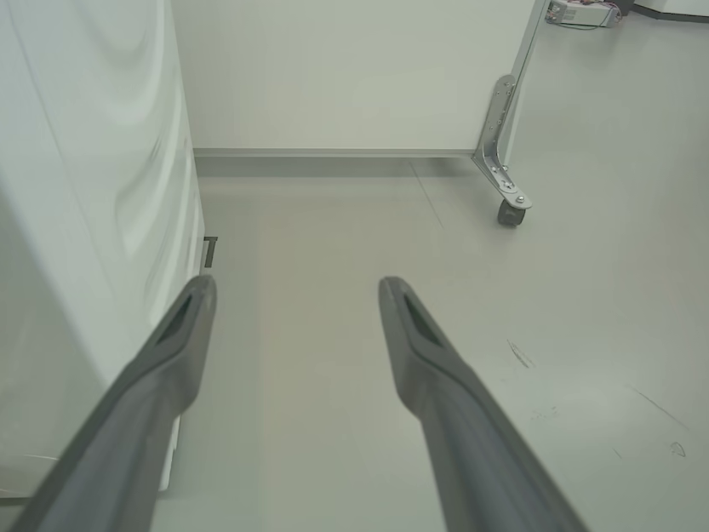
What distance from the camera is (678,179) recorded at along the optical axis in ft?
3.554

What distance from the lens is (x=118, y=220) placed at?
0.282m

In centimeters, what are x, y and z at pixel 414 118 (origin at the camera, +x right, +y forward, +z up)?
(11.0, 84.0, 28.6)

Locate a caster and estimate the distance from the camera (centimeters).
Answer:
(511,211), 82.5 centimeters

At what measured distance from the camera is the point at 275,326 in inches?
23.45

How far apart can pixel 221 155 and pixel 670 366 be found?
2.657 ft

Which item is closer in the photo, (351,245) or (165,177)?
(165,177)

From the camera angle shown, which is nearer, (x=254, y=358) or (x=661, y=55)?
(x=254, y=358)

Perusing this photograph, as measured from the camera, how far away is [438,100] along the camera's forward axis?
0.828 meters

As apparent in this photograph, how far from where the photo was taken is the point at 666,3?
8.745 feet

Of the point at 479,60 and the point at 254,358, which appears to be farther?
the point at 479,60

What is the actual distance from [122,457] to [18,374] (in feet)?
0.805

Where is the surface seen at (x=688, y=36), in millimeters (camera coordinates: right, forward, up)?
(1744, 2443, 1209)

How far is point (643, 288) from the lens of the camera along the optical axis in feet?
2.469

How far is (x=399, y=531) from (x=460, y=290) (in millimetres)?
384

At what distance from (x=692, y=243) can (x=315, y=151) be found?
28.97 inches

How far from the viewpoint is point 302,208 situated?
32.81 inches

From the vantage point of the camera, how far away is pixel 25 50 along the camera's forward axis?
0.164 m
